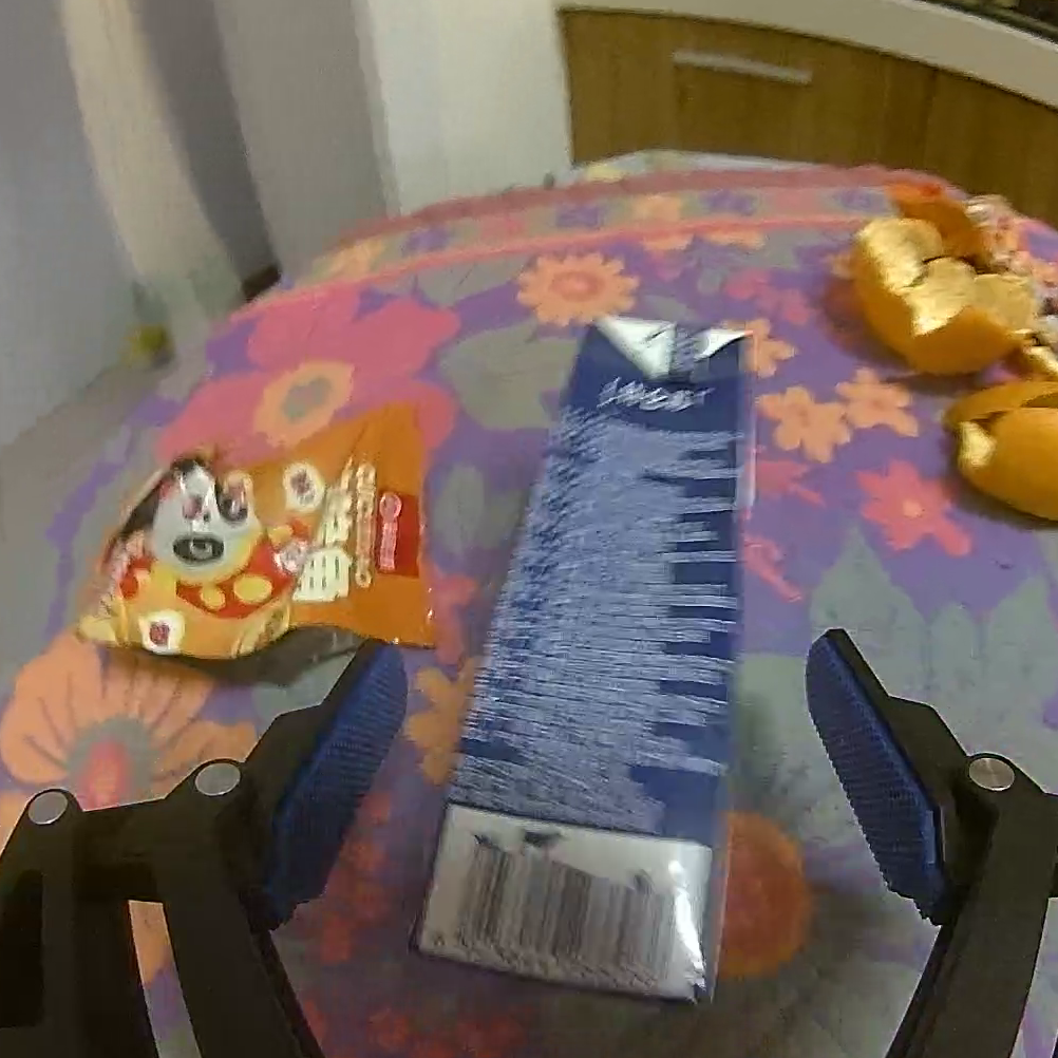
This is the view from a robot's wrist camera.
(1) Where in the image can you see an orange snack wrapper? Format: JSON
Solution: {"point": [260, 555]}
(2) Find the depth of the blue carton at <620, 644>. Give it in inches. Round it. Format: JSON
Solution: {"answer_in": 4}
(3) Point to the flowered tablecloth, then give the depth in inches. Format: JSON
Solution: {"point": [978, 678], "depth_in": 5}
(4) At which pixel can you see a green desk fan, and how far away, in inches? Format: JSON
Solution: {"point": null, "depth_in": null}
